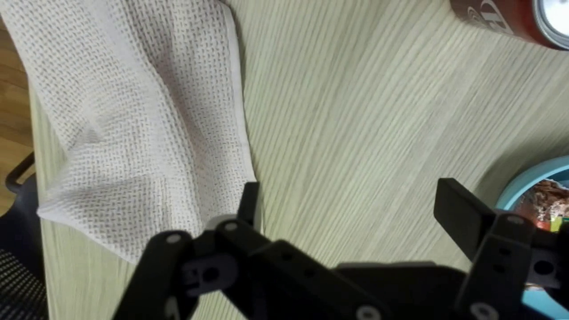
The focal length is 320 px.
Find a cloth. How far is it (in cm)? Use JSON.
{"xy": [131, 61], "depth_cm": 23.8}
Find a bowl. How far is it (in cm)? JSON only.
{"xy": [552, 169], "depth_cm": 24.6}
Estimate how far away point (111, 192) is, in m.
0.265
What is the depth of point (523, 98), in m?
0.251
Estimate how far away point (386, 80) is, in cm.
25.6
